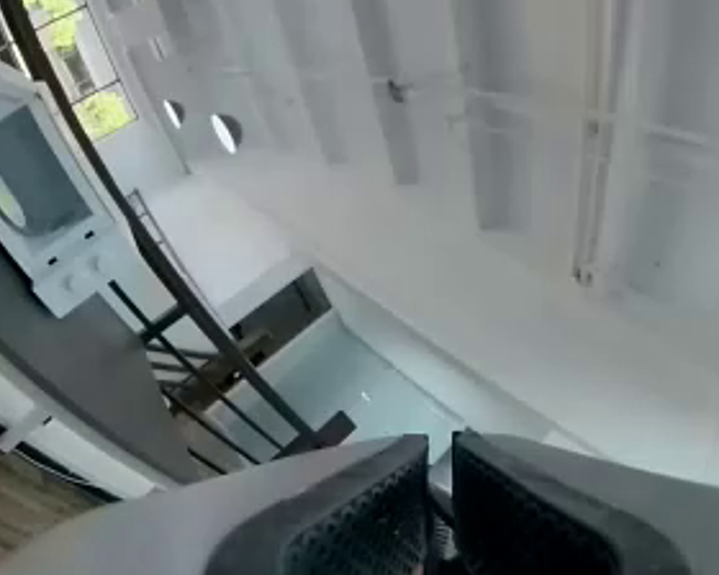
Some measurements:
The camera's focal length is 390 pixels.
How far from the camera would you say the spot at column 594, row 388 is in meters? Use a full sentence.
The spot at column 594, row 388 is at a depth of 2.51 metres.
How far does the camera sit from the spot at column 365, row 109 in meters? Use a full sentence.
The estimated depth of the spot at column 365, row 109 from the camera is 4.28 metres.
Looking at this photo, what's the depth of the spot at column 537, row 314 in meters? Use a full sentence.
The camera's distance to the spot at column 537, row 314 comes out to 3.10 metres.
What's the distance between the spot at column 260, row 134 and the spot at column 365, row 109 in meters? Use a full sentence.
Taking depth into account, the spot at column 260, row 134 and the spot at column 365, row 109 are 2.80 metres apart.
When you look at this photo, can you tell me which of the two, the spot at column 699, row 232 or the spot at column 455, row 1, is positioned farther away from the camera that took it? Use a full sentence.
Comparing the spot at column 699, row 232 with the spot at column 455, row 1, the object at greater depth is the spot at column 455, row 1.
